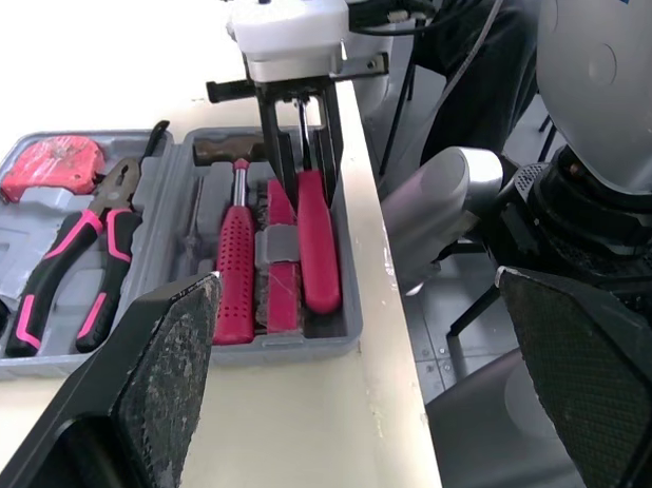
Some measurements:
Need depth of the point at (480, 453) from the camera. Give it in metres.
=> About 0.295 metres
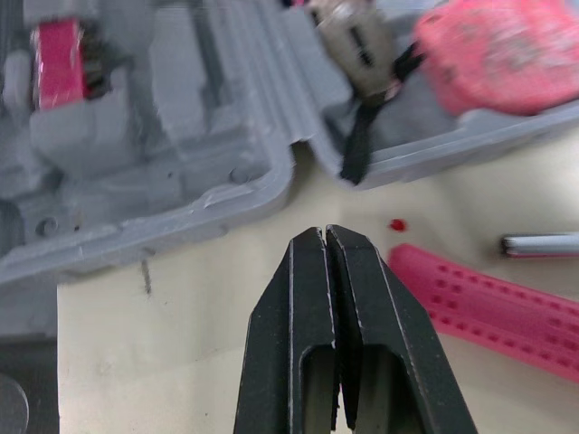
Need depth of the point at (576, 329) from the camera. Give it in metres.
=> About 0.100 metres
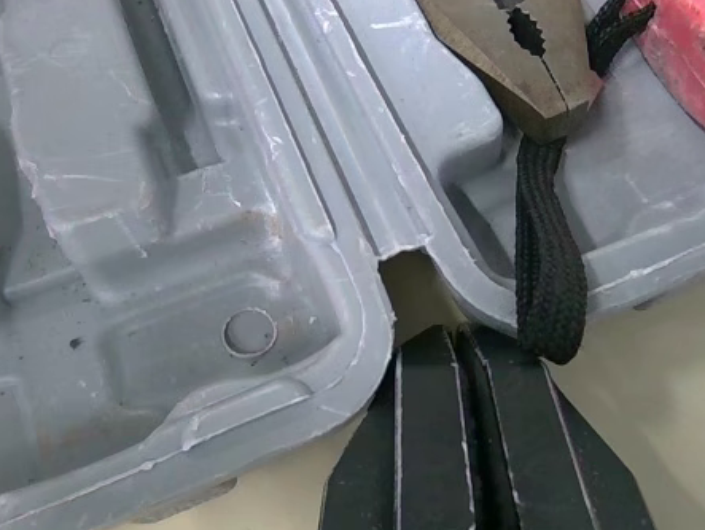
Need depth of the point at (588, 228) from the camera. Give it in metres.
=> About 0.098 metres
